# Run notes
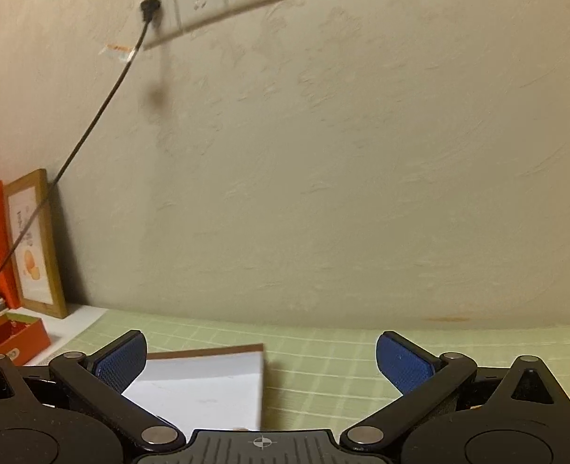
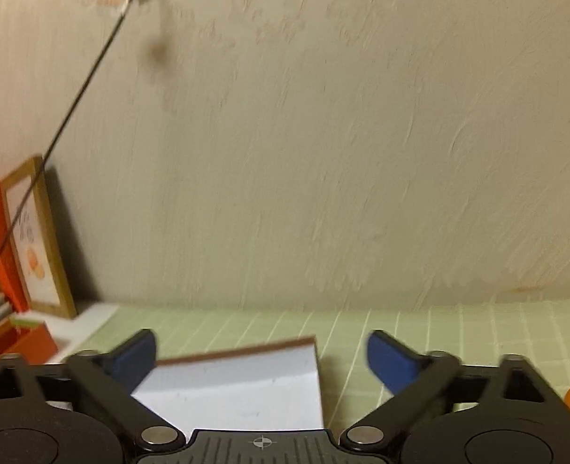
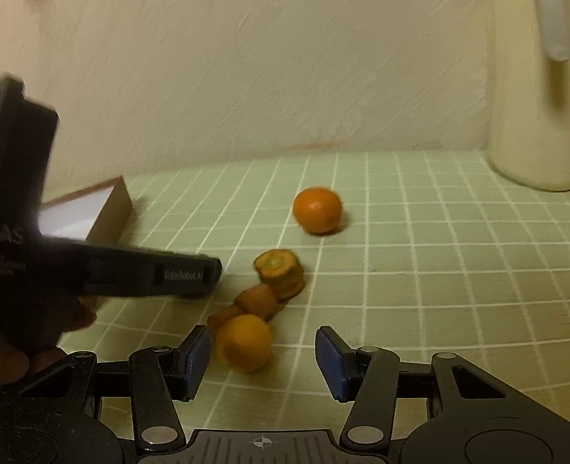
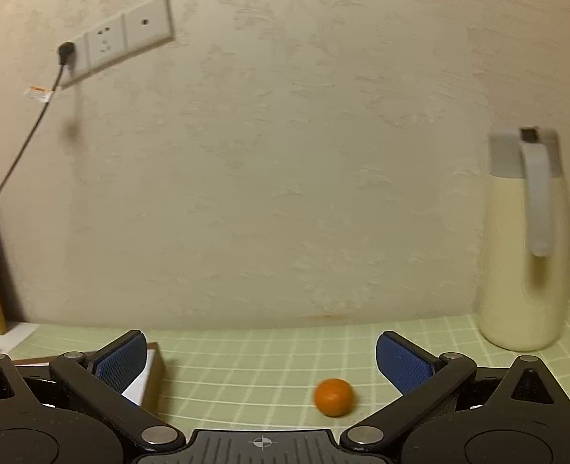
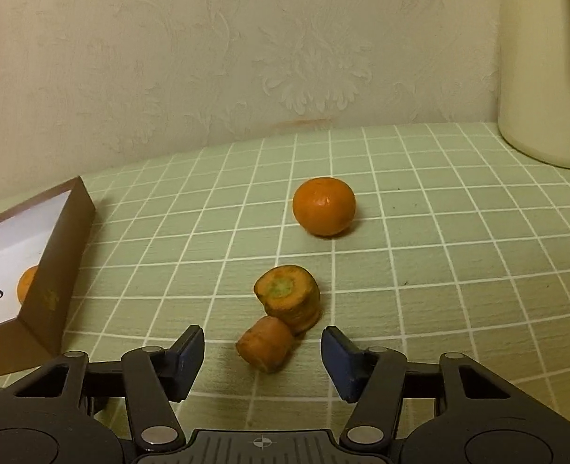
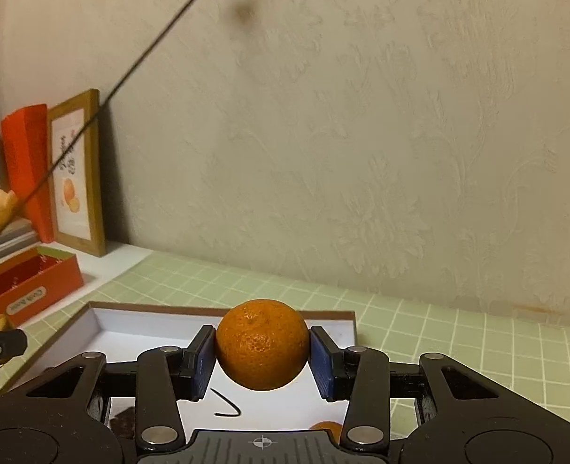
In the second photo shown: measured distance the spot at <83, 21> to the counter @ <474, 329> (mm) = 731
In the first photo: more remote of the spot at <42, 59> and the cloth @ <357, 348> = spot at <42, 59>
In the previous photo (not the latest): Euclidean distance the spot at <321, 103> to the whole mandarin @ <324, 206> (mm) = 224
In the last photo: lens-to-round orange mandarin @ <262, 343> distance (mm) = 113
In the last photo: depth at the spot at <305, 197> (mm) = 489
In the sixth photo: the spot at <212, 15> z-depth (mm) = 453
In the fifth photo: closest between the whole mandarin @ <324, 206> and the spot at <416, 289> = spot at <416, 289>
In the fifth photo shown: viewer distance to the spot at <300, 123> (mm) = 419
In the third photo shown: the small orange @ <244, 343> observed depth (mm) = 184
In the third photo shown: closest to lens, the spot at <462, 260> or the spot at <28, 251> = spot at <28, 251>
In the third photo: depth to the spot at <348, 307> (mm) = 230
